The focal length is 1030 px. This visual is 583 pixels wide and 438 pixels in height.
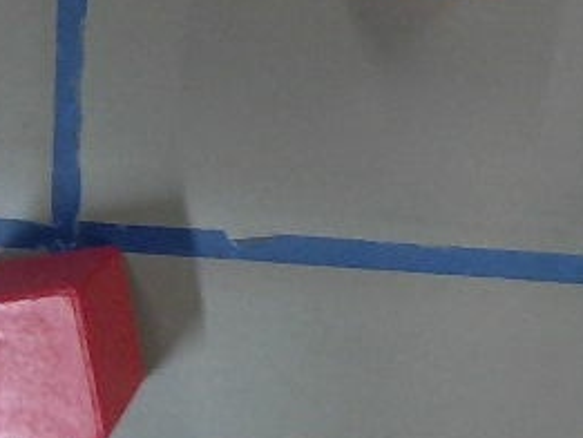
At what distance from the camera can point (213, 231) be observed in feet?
1.159

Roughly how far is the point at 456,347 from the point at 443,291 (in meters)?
0.020

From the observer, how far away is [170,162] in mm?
350

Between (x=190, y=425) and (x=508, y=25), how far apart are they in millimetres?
174

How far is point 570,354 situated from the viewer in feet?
1.148

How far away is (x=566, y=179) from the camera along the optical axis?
337 mm

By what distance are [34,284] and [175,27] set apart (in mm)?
92

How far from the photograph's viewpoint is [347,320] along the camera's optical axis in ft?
1.165

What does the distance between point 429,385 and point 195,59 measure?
0.446 ft

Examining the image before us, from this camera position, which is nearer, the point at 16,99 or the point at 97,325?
the point at 97,325

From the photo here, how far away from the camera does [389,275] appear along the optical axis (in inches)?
13.79

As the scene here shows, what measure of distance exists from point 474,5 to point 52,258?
16.2 centimetres

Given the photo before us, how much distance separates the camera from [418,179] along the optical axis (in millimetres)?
342

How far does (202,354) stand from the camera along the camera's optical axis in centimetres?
36.3

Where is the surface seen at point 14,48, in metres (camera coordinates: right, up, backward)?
(-0.091, 0.057, -0.346)

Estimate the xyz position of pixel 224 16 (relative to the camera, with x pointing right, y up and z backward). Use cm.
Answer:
(-2.2, 6.6, -33.7)

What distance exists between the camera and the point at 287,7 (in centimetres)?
33.4

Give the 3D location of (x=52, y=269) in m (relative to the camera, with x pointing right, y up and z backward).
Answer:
(-0.075, -0.015, -0.335)

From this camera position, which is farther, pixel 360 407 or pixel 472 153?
pixel 360 407
